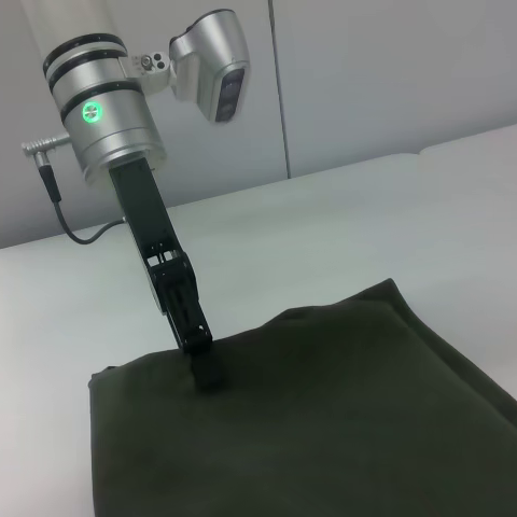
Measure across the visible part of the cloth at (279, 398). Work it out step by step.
Physical size ≈ 26.8 cm
Edge pixels: (91, 398), (512, 398)
Size in the image = 512 - 91 = 421 px
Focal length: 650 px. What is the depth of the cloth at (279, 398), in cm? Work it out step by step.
Depth = focal length · physical size / size in the image = 650 · 26.8 / 421 = 41.4 cm
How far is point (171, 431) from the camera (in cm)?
40.6
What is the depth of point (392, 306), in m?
0.489
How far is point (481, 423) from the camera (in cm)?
36.8
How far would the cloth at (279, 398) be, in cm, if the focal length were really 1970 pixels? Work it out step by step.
Depth = focal length · physical size / size in the image = 1970 · 26.8 / 421 = 125.4 cm
